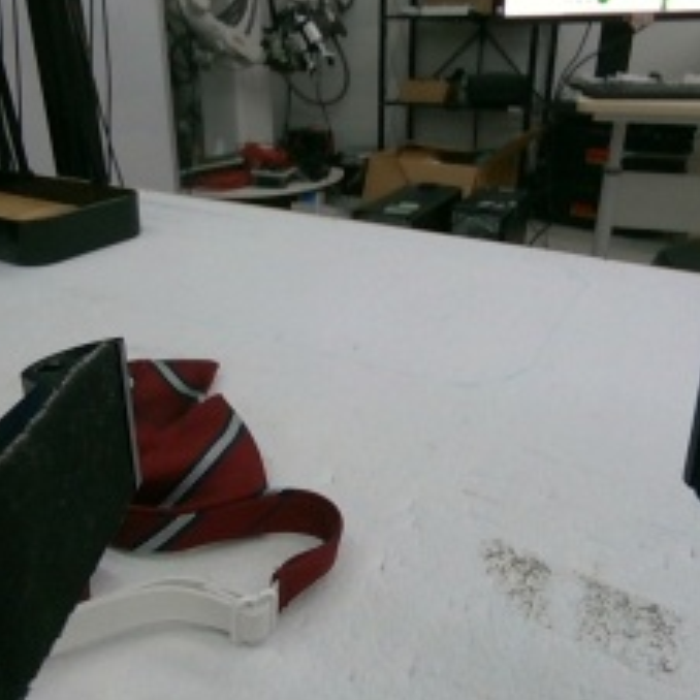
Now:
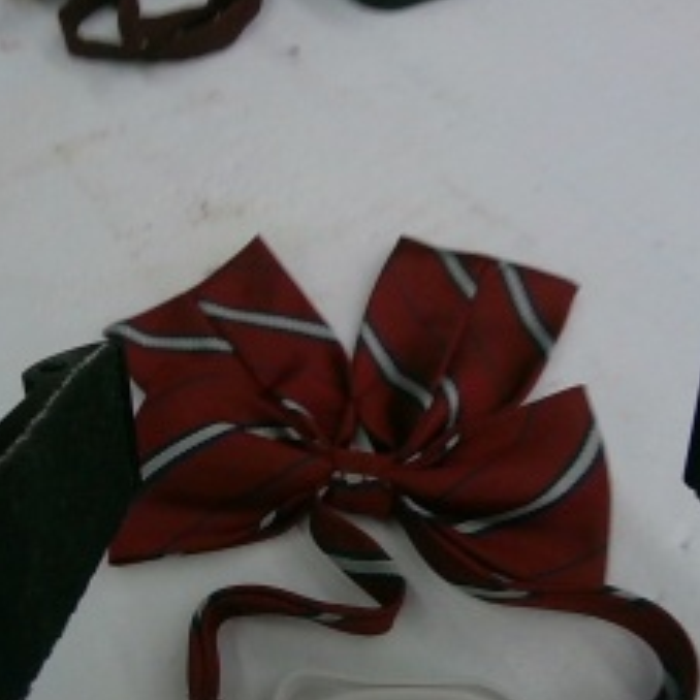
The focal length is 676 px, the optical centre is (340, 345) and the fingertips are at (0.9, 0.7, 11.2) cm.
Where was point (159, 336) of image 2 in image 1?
out of view
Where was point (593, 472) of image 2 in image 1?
[239, 439]
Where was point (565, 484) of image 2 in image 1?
[217, 450]
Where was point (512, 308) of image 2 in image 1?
[166, 384]
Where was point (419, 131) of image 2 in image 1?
[80, 318]
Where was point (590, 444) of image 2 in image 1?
[232, 425]
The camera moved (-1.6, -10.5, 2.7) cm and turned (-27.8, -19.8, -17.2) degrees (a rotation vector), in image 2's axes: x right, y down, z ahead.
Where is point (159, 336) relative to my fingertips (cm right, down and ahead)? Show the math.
Match in image 1: out of view, so can't triangulate
Estimated depth ≈ 21.0 cm
Right of the camera = (x - centre x) · depth / focal length = (159 - 340) · 21.0 / 676 = -5.6 cm
Down from the camera = (y - centre y) · depth / focal length = (336 - 345) · 21.0 / 676 = -0.3 cm
Offset = (right, down, depth) - fingertips = (-5.6, -0.3, 21.0) - (0.9, 0.7, 11.2) = (-6.5, -1.0, 9.8) cm
Between the fingers? no
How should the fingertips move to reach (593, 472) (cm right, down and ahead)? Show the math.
Match in image 1: (239, 439)
Lens distortion: small
Corrected for the turn = (239, 439) rotated by (27.8, 19.8, 17.2) degrees = (505, 102)
Shift in y = 102 - 472 = -370 px
Pixels from centre = 102 - 345 = -243 px
Depth = (focal length · move down - pixels from centre · move ahead) / shift = (676 · (-10.5) - (-243) · 2.7) / (-370) = (-7098 - (-656.1)) / (-370) = -6441.9 / (-370) = 17.4 cm
Right of the camera = (x - centre x) · depth / focal length = (593 - 340) · 17.4 / 676 = 6.5 cm
Down from the camera = (y - centre y) · depth / focal length = (472 - 345) · 17.4 / 676 = 3.3 cm
Offset = (right, down, depth) - fingertips = (6.5, 3.3, 17.4) - (0.9, 0.7, 11.2) = (5.6, 2.6, 6.2) cm
Between the fingers? no
